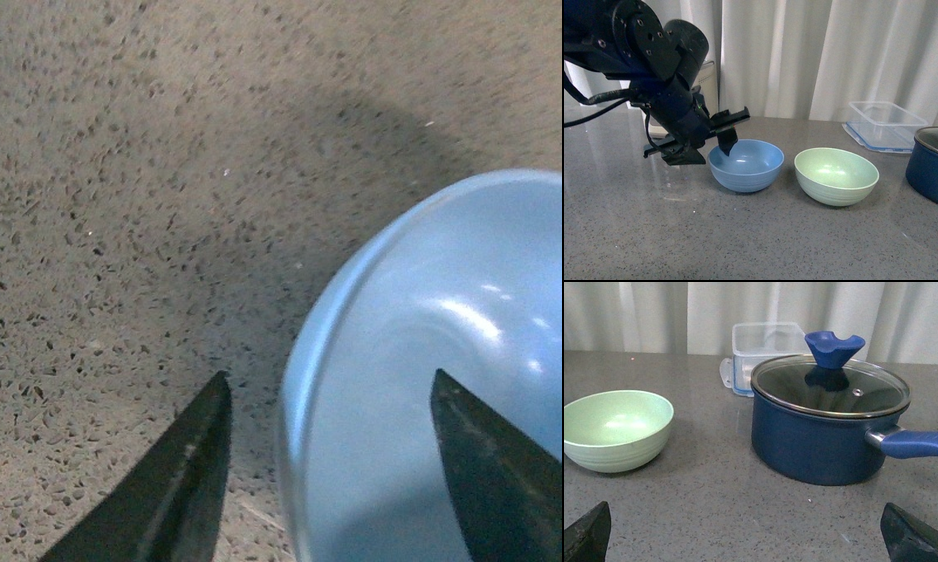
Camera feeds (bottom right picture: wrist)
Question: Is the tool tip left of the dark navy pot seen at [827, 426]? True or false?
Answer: true

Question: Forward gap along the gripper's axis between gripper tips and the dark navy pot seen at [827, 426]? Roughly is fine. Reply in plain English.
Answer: Approx. 8 inches.

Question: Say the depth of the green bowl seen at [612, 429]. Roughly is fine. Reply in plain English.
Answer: I'd estimate 17 inches.

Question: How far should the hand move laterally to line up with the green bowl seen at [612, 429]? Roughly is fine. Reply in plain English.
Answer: From here, 5 inches to the left.

